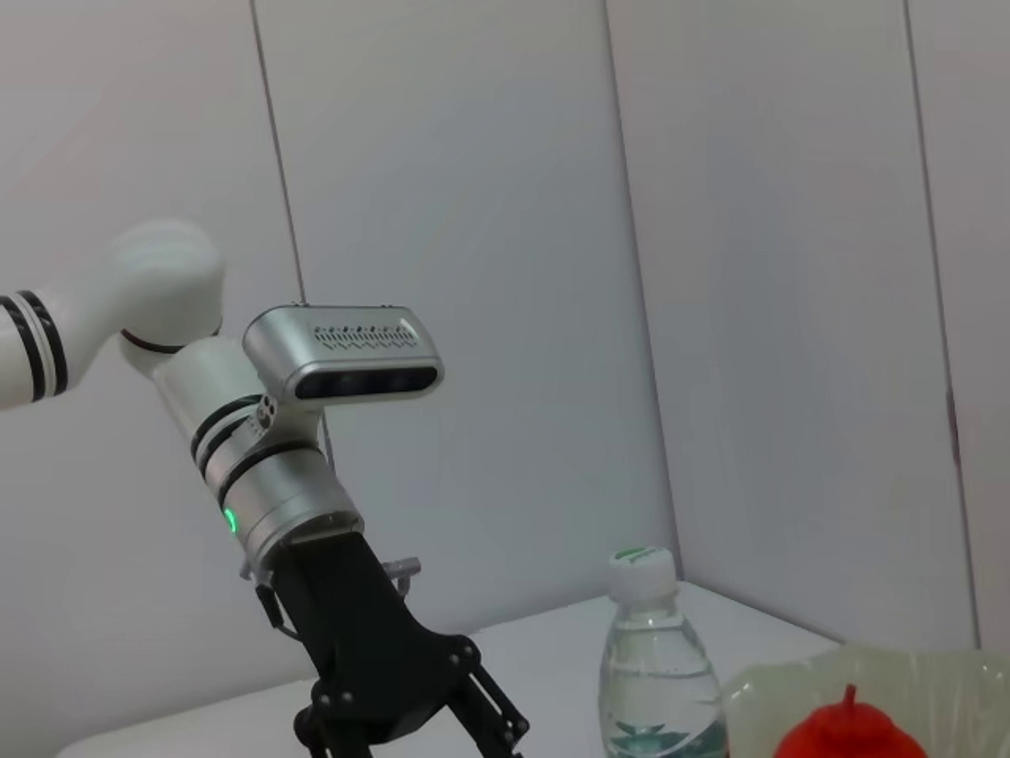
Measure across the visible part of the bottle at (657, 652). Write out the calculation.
Physical size ~ 4.8 cm
Edge pixels: (603, 652), (704, 652)
Size in the image = 704 - 603 = 101 px
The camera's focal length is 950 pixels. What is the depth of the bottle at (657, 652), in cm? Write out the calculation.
Depth = focal length * physical size / size in the image = 950 * 4.8 / 101 = 45.1 cm
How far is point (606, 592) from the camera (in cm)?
99.4
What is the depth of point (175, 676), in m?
0.838
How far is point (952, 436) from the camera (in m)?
0.629
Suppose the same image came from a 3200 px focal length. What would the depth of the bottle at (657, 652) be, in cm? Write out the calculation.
Depth = focal length * physical size / size in the image = 3200 * 4.8 / 101 = 152.1 cm
